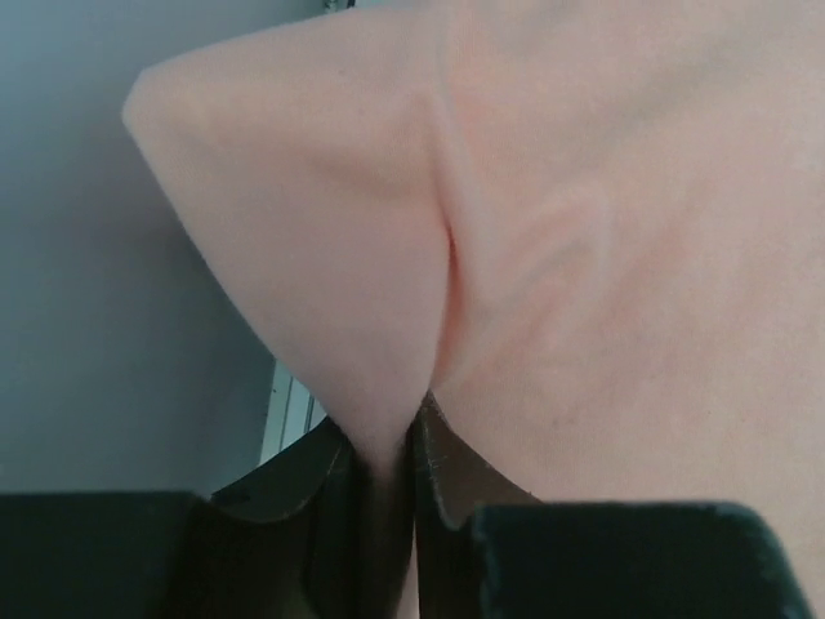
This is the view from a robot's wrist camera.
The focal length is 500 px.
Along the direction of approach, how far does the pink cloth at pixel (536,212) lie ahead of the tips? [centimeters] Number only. 4.0
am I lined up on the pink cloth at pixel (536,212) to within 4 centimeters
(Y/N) N
